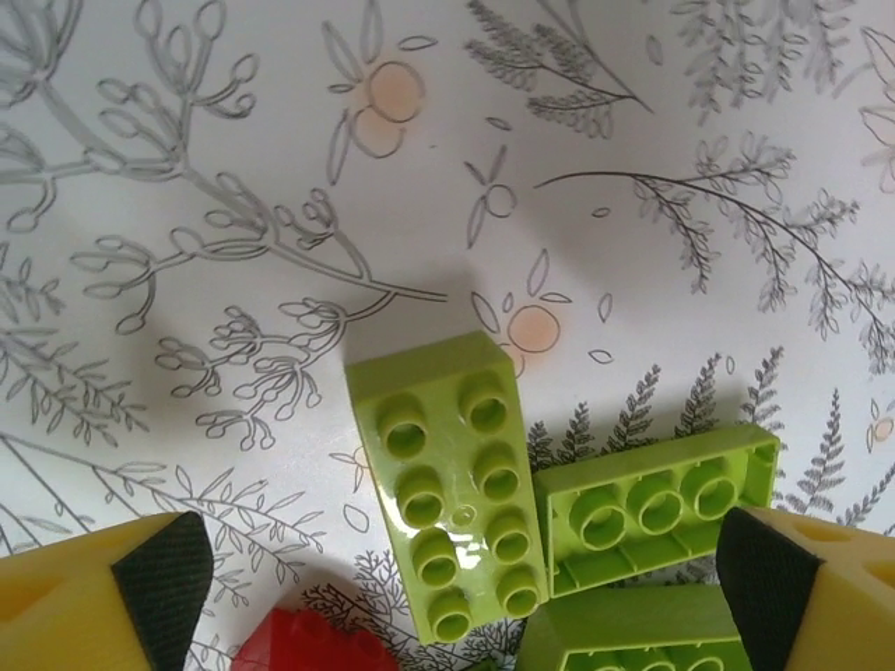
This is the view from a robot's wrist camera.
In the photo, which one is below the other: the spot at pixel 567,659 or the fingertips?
the spot at pixel 567,659

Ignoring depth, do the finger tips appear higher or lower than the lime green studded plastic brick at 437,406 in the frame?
lower

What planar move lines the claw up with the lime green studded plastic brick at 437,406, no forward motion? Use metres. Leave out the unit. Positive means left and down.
[+0.005, -0.013]

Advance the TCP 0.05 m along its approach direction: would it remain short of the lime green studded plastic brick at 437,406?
no

